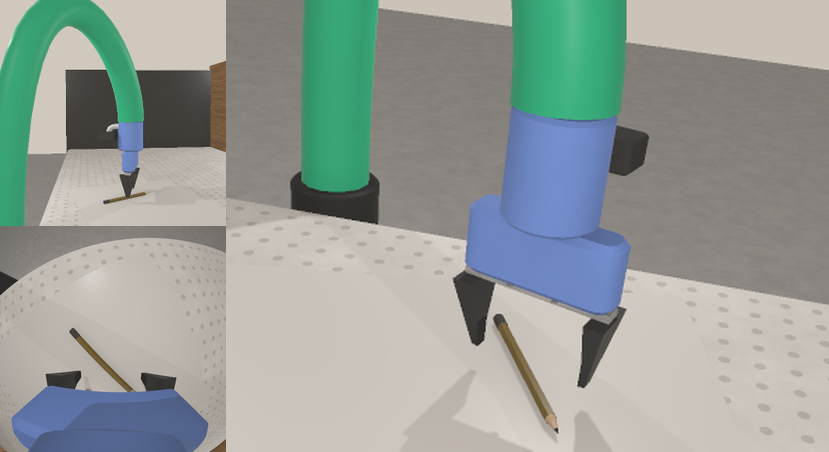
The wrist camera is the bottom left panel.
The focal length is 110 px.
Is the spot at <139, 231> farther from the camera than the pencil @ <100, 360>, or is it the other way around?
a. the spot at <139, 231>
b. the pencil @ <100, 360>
a. the spot at <139, 231>
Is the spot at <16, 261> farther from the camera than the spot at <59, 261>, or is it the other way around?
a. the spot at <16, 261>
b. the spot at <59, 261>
a. the spot at <16, 261>
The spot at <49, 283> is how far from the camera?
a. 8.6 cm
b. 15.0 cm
b. 15.0 cm
